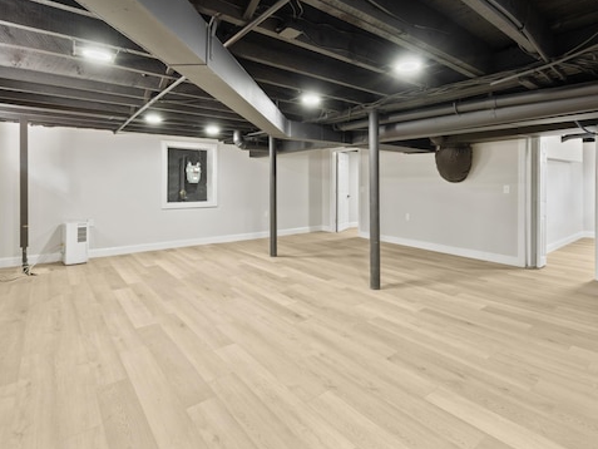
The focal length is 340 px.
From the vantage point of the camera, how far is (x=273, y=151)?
5519 mm

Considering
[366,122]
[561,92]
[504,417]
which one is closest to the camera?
[504,417]

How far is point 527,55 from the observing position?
2.66 m

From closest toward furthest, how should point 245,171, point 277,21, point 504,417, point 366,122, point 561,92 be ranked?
point 504,417 → point 277,21 → point 561,92 → point 366,122 → point 245,171

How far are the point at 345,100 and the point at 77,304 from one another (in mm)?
3500

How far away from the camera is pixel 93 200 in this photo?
5.51 m

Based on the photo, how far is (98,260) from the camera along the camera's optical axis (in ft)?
17.4

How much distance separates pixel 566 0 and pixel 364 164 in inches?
207

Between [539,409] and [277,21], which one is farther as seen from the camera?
[277,21]

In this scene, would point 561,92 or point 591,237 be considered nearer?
point 561,92

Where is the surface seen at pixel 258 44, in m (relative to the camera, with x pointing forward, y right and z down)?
(2.55, -0.30, -1.35)

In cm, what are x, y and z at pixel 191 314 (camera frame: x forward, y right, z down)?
(304, -98, 82)

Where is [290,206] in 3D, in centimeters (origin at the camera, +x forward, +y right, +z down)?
(802, -22, -42)

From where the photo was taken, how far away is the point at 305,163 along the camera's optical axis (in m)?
8.24

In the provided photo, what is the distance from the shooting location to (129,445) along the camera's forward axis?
1468 mm

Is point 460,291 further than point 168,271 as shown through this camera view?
No

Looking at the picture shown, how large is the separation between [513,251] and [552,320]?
229cm

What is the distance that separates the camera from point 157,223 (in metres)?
6.18

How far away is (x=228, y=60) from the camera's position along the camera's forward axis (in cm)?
221

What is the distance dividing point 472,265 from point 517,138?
1.86 meters

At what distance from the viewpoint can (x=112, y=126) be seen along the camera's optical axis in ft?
17.3

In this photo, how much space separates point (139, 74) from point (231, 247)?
12.2ft

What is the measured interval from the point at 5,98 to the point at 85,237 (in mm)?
2092
